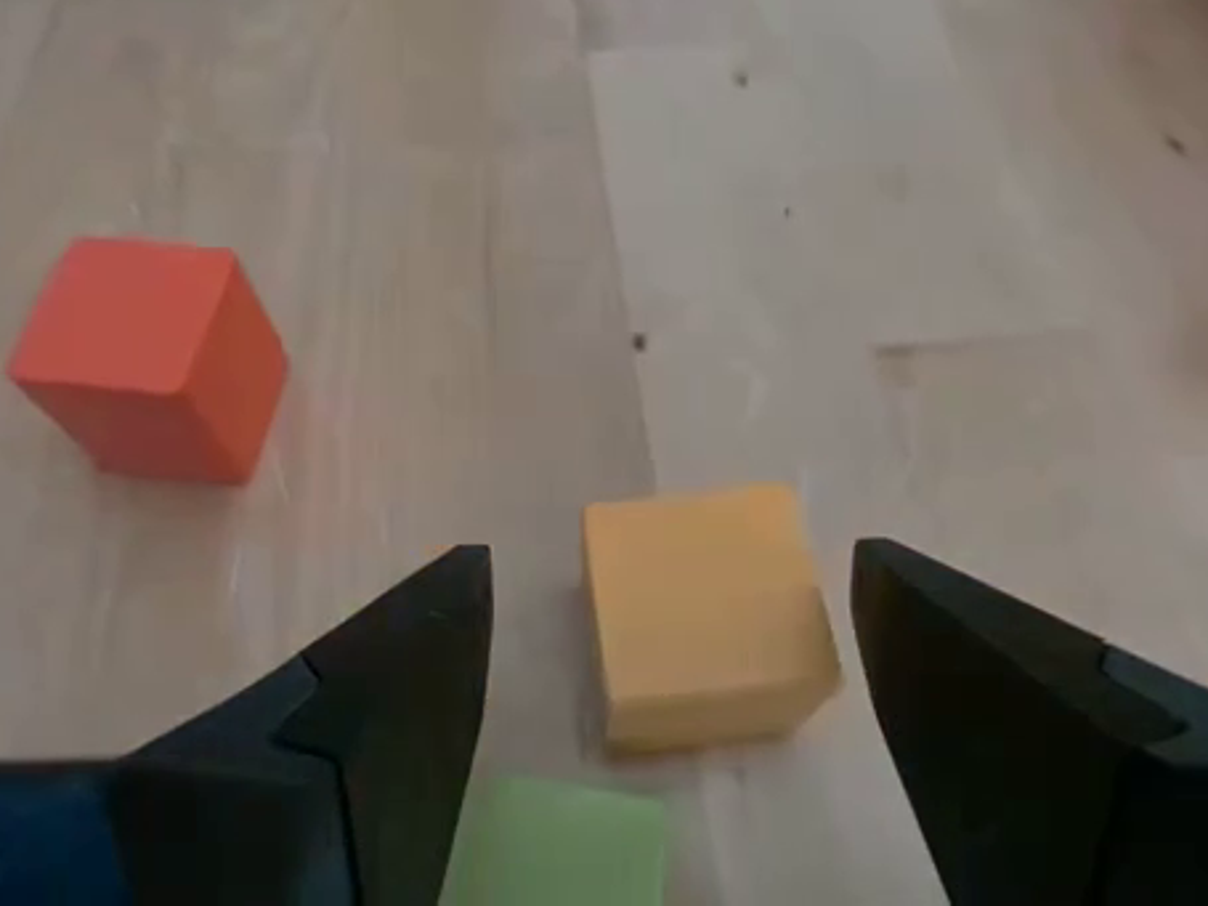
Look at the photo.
gripper opening for the small cube seen at (704, 588) (cm): 3
d(the small cube seen at (704, 588), the orange-red block seen at (150, 362)) (cm): 9
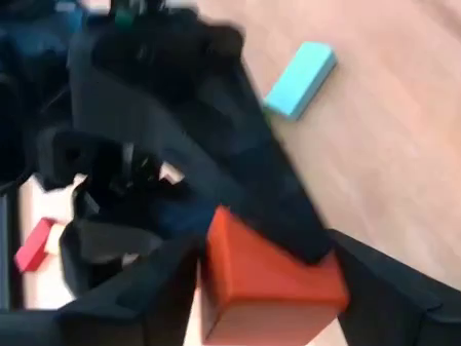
gripper opening for the block seen at (310, 66) (cm): 3
